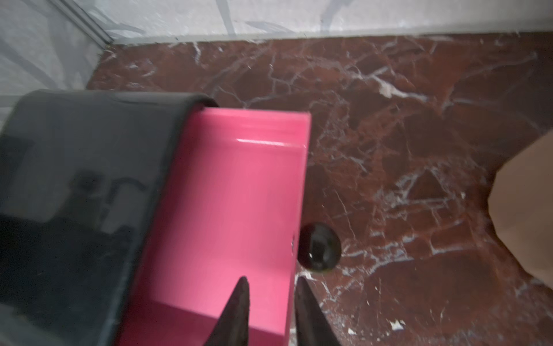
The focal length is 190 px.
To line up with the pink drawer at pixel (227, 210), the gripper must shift left.
